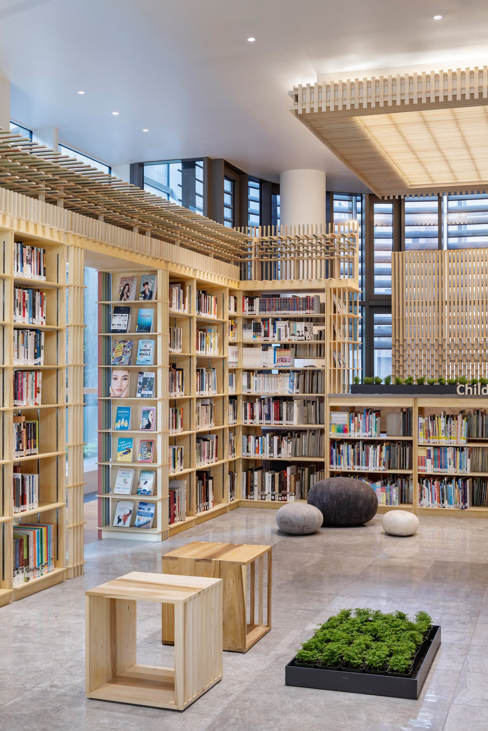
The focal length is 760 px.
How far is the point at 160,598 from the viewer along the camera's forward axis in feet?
12.6

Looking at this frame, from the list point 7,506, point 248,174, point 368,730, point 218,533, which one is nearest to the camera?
point 368,730

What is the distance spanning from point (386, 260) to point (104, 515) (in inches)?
317

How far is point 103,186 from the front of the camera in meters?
6.31

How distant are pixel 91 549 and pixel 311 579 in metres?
2.37

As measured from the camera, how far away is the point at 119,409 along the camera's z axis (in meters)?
8.08

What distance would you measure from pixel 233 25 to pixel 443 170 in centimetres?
381

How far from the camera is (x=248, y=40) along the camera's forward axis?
7516mm

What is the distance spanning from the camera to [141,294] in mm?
7992

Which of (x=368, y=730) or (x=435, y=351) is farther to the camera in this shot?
(x=435, y=351)

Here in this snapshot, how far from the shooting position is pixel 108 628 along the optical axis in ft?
13.4

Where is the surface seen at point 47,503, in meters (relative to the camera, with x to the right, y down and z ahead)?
(-1.62, 1.14, 6.26)

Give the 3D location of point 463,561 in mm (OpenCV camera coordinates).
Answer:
(2034, 1816, 7012)

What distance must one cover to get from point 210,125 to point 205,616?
25.0ft

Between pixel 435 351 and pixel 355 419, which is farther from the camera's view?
pixel 435 351

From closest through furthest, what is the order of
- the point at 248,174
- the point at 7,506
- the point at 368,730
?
the point at 368,730 → the point at 7,506 → the point at 248,174

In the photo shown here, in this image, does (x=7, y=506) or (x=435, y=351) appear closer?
(x=7, y=506)

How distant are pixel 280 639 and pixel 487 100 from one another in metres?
4.96

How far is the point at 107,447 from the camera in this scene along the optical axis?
26.5ft

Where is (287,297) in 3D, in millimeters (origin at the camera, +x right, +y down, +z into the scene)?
(591, -939, 10367)

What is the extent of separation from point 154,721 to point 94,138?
8.81 m

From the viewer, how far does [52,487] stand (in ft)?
20.6

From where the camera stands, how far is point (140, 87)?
8.80 meters
